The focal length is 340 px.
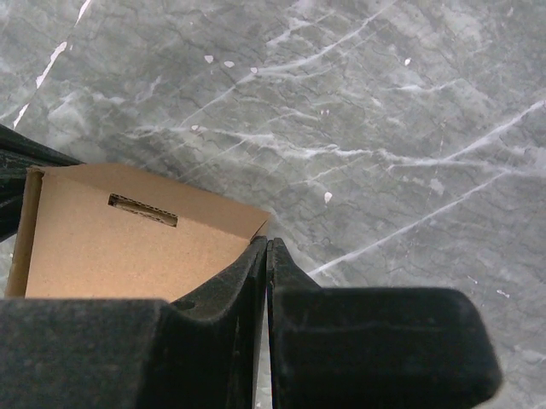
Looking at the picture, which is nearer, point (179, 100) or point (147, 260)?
point (147, 260)

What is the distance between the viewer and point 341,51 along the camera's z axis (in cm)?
16.1

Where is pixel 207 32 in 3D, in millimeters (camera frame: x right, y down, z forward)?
(-36, -85, 168)

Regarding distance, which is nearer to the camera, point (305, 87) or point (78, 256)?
point (78, 256)

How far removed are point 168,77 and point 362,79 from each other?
3.90 inches

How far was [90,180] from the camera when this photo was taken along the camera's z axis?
0.463ft

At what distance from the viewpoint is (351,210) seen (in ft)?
0.573

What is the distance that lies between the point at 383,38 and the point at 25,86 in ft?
0.637

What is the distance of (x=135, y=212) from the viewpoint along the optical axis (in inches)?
5.34

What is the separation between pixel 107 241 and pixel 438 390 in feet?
0.441

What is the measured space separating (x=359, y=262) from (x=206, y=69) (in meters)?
0.129

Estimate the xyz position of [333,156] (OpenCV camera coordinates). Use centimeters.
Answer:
(2.7, -2.3, 17.1)

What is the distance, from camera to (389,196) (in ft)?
0.561

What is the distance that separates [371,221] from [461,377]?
14.4cm

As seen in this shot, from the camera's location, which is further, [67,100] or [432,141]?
[67,100]

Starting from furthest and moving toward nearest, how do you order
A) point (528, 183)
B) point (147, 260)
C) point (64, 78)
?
point (64, 78) > point (528, 183) > point (147, 260)

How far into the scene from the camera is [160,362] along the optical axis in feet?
0.119

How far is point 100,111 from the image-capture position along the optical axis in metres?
0.183

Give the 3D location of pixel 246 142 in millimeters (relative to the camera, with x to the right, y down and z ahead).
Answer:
(-17, -31, 175)

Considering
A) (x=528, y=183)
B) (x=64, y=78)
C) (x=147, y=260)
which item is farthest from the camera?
(x=64, y=78)

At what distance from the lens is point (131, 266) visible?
13.7 cm

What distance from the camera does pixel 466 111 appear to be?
15.9cm

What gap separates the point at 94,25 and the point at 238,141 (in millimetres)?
98
